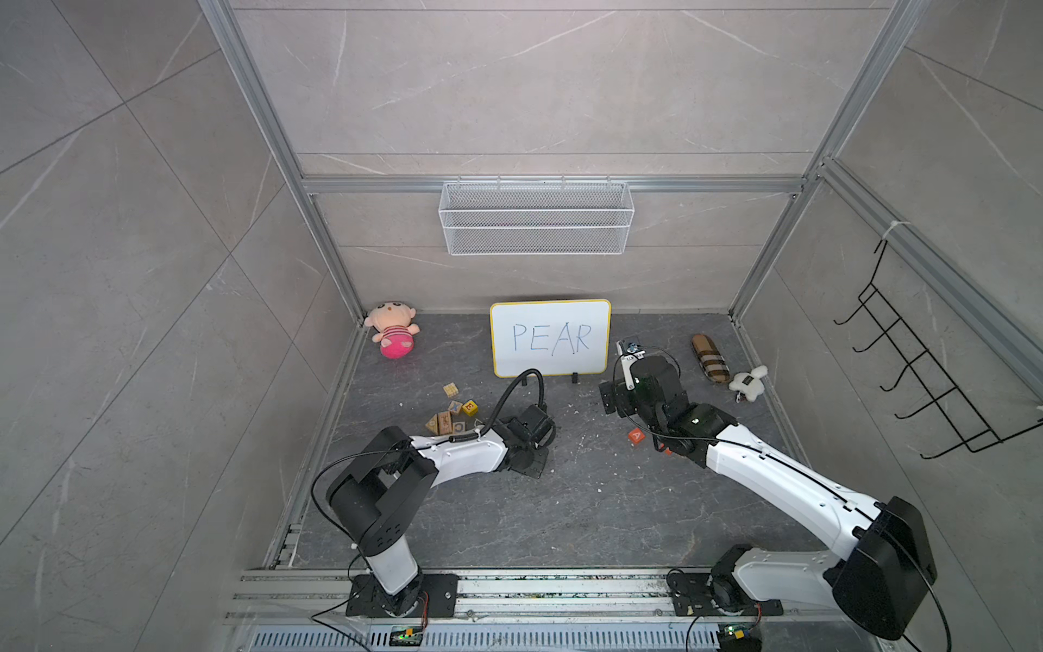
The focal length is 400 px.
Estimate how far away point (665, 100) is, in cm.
81.1
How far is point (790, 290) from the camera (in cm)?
104.9
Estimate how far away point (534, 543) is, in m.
0.815
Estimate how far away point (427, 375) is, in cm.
109.0
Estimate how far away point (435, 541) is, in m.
0.820
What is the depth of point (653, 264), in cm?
113.9
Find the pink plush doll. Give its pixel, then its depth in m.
(392, 322), 1.116 m
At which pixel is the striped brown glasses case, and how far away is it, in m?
(711, 362), 1.079 m
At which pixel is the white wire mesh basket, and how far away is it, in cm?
(469, 226), 95.6 cm
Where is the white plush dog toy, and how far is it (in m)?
(749, 386), 1.025 m
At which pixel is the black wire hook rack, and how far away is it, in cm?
(975, 433), 59.5 cm
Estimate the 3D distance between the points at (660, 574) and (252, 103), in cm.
123.7
